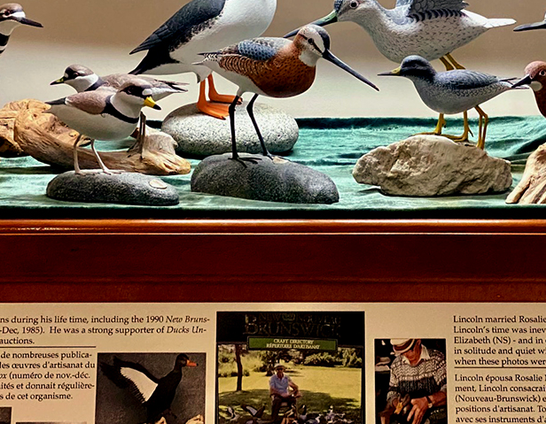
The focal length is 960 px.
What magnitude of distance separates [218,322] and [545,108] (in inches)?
27.9

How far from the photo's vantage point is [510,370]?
62.3 inches

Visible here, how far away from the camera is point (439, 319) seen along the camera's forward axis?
5.28ft

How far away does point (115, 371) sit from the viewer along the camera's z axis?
1622 millimetres

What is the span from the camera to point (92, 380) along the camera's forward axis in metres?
1.62

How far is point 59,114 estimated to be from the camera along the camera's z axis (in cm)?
177

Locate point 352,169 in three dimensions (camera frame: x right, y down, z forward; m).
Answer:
(0.15, -0.08, 1.78)

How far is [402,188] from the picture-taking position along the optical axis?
1720mm

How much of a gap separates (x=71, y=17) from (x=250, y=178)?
443 mm

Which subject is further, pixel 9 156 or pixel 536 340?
pixel 9 156

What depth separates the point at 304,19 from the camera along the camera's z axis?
5.86 feet

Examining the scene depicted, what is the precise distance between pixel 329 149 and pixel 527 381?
1.87 feet

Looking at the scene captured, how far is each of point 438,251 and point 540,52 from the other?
0.45 m

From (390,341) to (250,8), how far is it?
0.66 metres

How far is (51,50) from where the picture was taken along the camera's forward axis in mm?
1808

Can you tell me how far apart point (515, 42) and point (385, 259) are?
50 cm

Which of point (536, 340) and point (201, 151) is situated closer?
point (536, 340)

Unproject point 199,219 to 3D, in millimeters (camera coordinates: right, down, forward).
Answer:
(-124, 12, 1670)

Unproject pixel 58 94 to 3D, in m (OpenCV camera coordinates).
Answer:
(-0.40, -0.22, 1.82)

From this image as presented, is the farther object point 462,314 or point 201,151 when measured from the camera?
point 201,151

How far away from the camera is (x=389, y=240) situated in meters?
1.61
